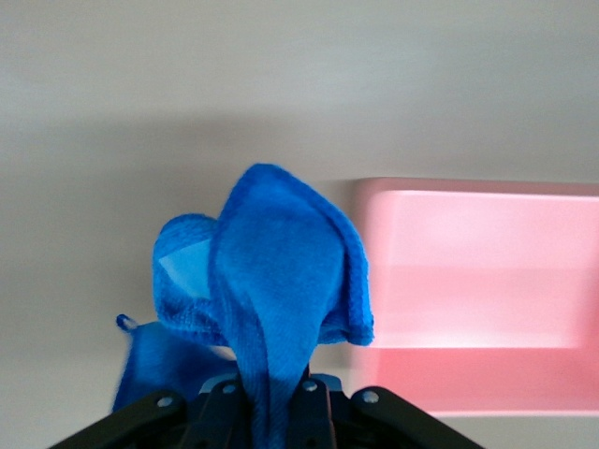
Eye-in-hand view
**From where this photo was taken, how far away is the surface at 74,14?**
about 32.7cm

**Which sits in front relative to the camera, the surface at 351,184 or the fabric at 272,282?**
the fabric at 272,282

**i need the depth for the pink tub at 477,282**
about 43.4cm

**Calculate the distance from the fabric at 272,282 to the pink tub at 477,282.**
about 36.4cm

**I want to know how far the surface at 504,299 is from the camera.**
about 44.5cm

